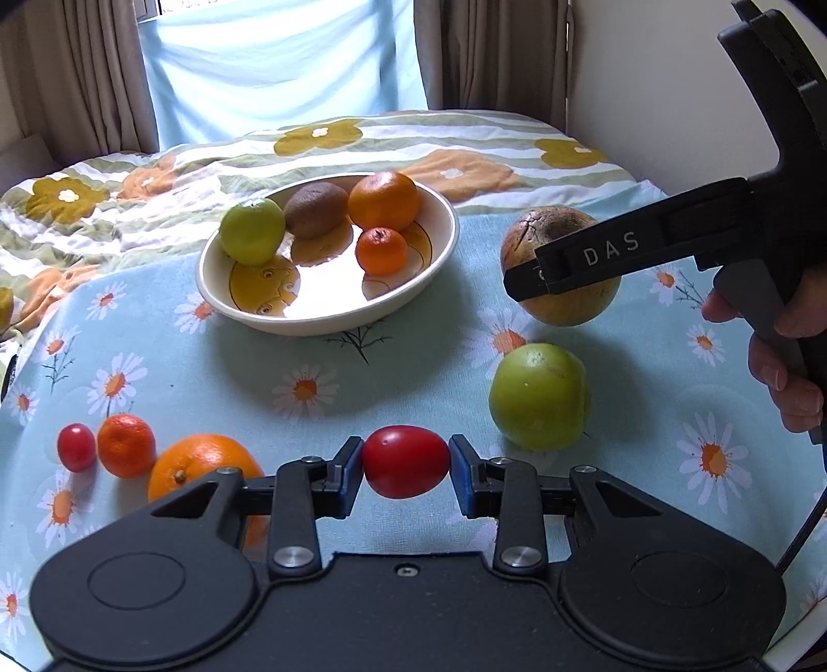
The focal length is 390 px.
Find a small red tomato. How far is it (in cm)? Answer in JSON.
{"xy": [406, 460], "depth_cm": 12.8}
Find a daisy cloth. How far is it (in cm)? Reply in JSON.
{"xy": [682, 423], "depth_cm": 18.9}
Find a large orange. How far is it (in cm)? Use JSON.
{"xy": [383, 199], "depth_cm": 27.3}
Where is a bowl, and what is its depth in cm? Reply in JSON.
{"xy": [311, 290], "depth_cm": 26.5}
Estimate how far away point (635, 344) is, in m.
0.229
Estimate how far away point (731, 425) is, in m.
0.183
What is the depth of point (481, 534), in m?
0.163
